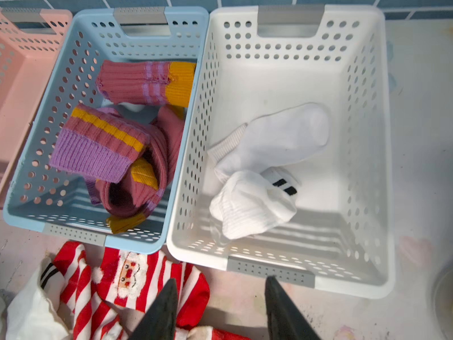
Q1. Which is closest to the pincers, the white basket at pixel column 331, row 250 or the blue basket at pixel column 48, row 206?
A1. the white basket

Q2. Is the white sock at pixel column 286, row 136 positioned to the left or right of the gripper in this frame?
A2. right

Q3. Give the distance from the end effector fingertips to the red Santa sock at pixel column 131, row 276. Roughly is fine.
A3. 23 cm

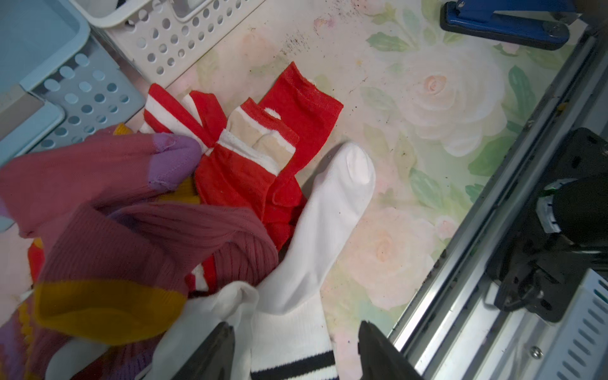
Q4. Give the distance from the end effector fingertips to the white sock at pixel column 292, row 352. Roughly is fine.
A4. 11 cm

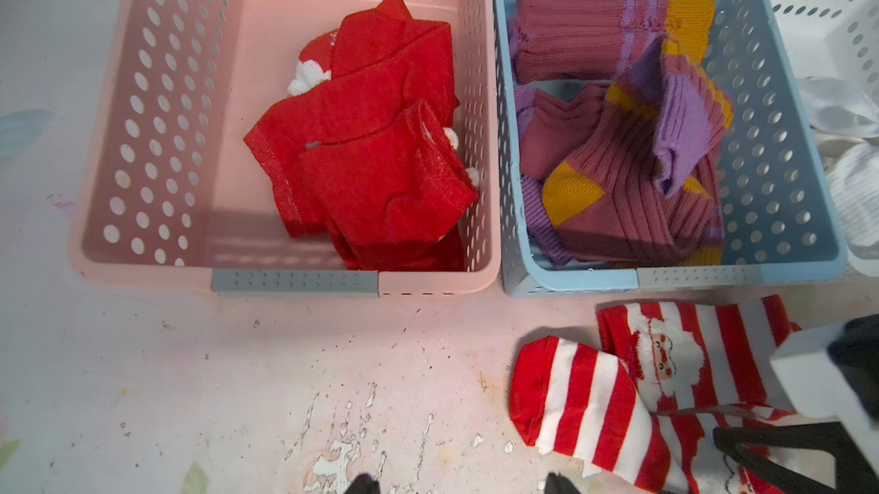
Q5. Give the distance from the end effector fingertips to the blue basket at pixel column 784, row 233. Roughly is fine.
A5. 28 cm

